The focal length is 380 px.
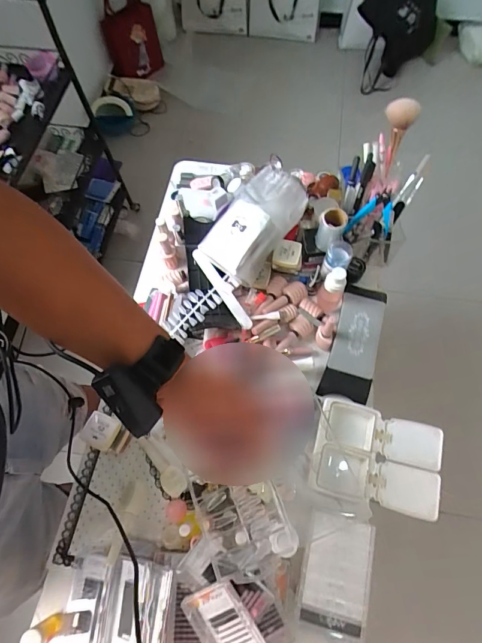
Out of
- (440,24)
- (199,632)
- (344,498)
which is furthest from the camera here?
(440,24)

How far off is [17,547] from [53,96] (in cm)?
116.8

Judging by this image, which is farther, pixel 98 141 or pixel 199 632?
pixel 98 141

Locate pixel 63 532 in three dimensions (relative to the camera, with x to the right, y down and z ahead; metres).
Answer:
(-0.261, 0.310, 0.552)

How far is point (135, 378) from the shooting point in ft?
1.245

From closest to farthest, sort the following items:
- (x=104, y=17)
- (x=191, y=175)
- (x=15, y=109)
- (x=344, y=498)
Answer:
(x=344, y=498), (x=191, y=175), (x=15, y=109), (x=104, y=17)

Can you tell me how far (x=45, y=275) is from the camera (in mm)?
325

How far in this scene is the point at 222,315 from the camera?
2.128 ft

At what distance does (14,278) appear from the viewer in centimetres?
31.8

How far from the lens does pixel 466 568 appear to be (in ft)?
3.766

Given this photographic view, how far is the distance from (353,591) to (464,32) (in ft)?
7.866

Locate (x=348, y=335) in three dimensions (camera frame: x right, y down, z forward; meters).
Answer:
(0.176, 0.023, 0.619)

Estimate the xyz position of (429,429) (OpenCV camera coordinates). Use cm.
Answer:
(28.0, 16.0, 55.9)

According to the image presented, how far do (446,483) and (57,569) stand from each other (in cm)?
116.6

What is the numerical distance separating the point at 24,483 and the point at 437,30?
2.415 metres

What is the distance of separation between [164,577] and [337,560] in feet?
0.747

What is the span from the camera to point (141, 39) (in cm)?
160.5

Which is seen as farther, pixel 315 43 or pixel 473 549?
pixel 315 43

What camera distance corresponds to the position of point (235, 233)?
0.623 metres

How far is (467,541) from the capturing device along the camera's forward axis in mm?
1170

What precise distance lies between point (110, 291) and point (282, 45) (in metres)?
2.196

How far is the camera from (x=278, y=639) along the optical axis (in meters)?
0.472

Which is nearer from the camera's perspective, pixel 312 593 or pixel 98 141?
pixel 312 593
